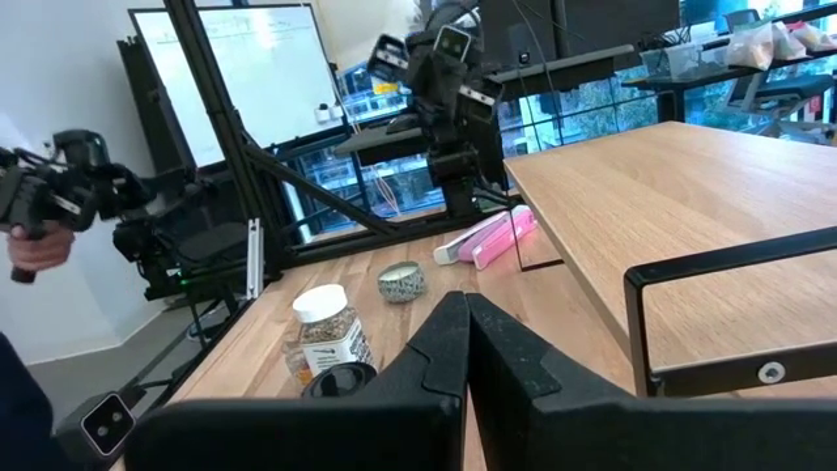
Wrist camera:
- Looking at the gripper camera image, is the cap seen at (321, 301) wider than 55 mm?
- No
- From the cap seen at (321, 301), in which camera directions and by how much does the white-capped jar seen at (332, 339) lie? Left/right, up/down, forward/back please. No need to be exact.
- Right by 11 mm; down by 31 mm; back by 4 mm
